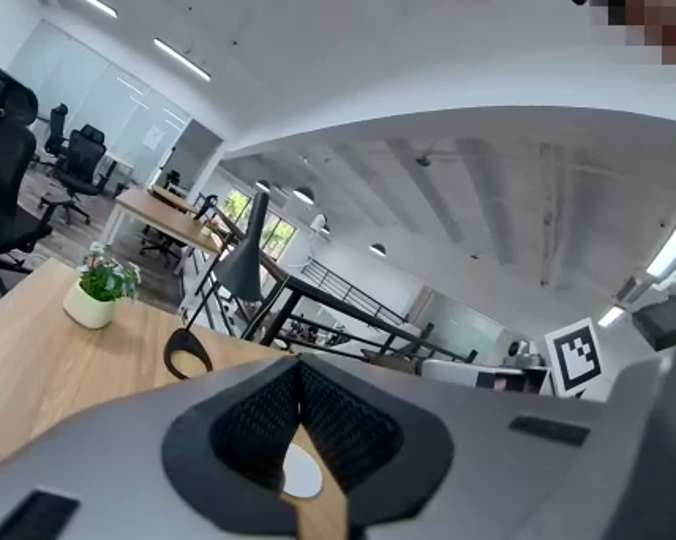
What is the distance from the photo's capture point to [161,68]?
280.2 cm

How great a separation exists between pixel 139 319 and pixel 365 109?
181.1 cm

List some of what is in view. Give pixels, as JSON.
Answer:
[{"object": "plate", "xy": [302, 471]}]

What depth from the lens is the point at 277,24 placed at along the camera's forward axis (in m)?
2.131

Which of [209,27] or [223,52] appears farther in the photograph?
[223,52]

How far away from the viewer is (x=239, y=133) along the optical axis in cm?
441.1

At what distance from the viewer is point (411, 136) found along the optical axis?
133.0cm

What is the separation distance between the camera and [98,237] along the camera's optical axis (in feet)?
6.073

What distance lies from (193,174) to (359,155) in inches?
145.62

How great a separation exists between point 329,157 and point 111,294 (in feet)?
17.728

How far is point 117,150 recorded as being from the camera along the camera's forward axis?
300.1cm

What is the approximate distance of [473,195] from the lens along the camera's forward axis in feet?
12.441

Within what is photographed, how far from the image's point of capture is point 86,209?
2058mm

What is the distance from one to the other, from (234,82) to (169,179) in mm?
2556

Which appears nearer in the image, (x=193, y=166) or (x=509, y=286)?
(x=193, y=166)

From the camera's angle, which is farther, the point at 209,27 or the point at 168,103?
the point at 168,103

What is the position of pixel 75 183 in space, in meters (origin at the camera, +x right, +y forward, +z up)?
(-2.801, 1.505, 0.832)

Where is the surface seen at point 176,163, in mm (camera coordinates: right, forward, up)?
(-3469, 4052, 2260)
